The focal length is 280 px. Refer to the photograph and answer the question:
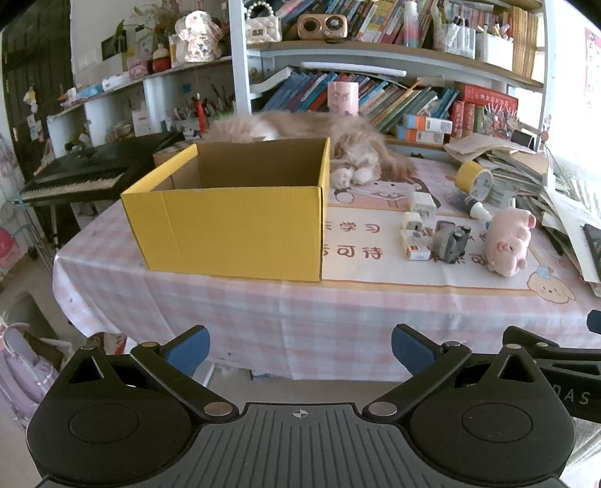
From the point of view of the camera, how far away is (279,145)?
0.435m

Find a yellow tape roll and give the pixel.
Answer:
[474, 180]

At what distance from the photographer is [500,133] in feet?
2.100

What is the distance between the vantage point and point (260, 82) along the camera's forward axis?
72.3 cm

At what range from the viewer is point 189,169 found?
0.434 metres

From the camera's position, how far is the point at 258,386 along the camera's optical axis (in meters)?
0.949

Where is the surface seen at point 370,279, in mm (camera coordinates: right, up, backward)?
(82, -25, -328)

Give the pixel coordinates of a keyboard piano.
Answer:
(86, 173)

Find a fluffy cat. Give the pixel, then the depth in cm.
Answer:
(338, 139), 57.5 cm

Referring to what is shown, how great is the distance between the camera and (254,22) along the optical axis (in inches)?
22.79

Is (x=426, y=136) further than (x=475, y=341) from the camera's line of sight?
Yes

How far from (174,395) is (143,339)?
1.661ft

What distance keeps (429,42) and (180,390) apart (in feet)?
3.105

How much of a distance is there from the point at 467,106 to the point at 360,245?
0.725 metres

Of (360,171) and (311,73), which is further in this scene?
(311,73)

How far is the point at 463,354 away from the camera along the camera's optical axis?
81mm

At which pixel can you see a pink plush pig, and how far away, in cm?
[509,240], 29.8 cm

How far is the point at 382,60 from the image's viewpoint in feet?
2.366

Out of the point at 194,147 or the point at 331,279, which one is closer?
the point at 331,279

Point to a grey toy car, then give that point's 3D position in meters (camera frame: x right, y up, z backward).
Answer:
(451, 240), at (0.193, 0.023, -0.326)

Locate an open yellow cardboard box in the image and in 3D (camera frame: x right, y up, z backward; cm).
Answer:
(233, 222), at (-7.2, 3.9, -28.7)

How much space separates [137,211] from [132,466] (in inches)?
12.37

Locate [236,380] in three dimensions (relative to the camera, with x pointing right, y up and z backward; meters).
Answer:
(-0.248, -0.459, -0.973)
